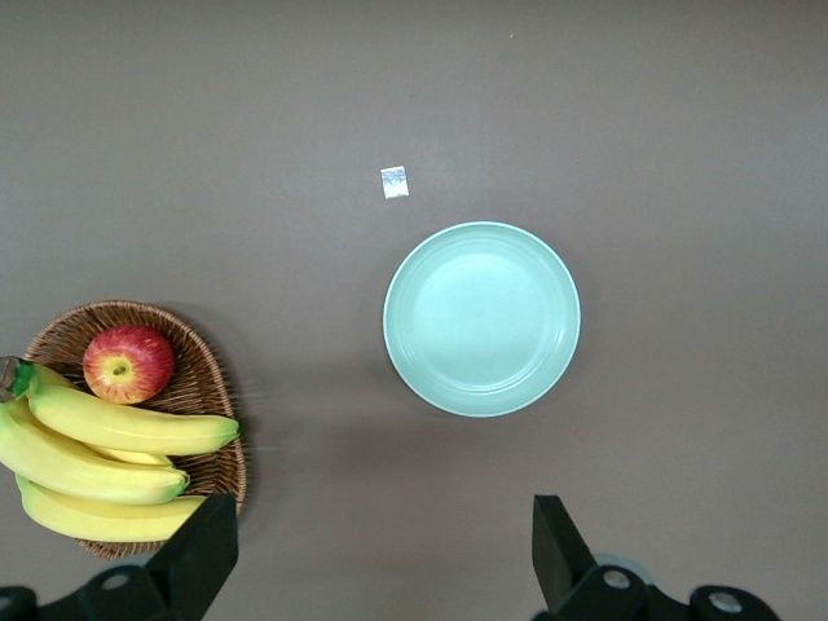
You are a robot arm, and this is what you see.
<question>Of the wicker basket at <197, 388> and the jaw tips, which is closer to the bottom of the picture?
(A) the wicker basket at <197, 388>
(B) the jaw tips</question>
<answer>(B)</answer>
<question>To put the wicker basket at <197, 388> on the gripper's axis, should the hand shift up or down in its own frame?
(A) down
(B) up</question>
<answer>(A)</answer>
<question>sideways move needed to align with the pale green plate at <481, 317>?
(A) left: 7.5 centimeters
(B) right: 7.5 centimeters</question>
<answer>(B)</answer>
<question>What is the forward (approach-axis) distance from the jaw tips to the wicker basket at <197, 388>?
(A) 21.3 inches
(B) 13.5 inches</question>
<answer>(B)</answer>
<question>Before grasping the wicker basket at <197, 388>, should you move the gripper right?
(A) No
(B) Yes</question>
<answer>(A)</answer>
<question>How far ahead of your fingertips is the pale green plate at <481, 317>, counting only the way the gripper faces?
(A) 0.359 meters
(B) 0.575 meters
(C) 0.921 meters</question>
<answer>(A)</answer>
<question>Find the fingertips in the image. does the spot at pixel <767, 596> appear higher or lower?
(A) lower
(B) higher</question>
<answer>(A)</answer>
